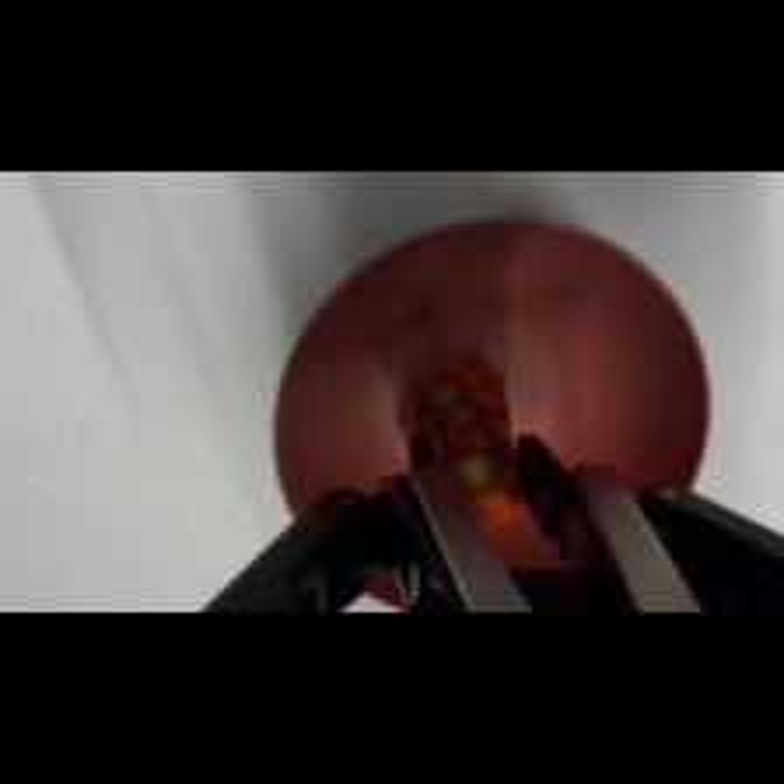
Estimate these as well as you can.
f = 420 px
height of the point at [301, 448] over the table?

Its height is 47mm.

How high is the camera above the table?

The camera is at 214mm.

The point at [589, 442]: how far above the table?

It's 15mm up.

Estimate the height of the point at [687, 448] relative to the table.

Its height is 54mm.

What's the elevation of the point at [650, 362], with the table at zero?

It's 39mm up.

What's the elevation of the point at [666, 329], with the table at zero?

It's 49mm up.

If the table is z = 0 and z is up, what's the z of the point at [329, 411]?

Its height is 28mm.

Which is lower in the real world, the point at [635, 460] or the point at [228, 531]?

It's the point at [228, 531].

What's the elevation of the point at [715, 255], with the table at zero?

It's 0mm up.

